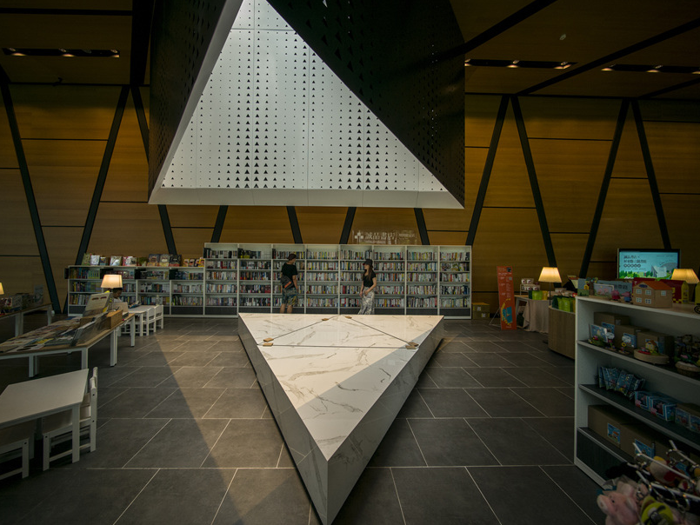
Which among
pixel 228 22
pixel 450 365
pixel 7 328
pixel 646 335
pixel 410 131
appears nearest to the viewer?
pixel 228 22

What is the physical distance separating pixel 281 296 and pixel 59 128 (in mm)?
6420

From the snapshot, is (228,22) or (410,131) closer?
(228,22)

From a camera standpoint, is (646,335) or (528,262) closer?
(646,335)

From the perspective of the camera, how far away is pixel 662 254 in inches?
293

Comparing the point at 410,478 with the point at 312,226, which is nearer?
the point at 410,478

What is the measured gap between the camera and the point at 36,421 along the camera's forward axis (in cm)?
241

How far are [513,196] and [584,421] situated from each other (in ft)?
20.5

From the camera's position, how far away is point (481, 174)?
7557 mm

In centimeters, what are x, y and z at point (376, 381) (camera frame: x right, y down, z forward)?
(21, 99, 264)

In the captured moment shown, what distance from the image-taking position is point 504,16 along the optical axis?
4.90 meters

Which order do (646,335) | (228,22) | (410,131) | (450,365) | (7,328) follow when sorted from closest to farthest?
(228,22), (410,131), (646,335), (450,365), (7,328)

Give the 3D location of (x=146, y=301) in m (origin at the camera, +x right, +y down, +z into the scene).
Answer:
(-4.74, 0.89, 7.12)

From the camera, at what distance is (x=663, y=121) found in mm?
7757

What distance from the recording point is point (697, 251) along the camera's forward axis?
7.79 m

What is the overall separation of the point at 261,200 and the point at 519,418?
16.1 ft

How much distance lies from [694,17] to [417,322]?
20.8 feet

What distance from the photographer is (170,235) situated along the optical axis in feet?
23.9

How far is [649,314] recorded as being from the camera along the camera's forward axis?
7.70 feet

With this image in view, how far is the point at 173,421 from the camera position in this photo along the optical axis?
283cm

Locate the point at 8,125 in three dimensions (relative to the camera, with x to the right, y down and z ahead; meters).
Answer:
(-7.80, -3.13, 6.77)

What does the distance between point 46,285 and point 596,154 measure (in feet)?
43.9

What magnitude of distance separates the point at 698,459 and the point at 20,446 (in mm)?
4091
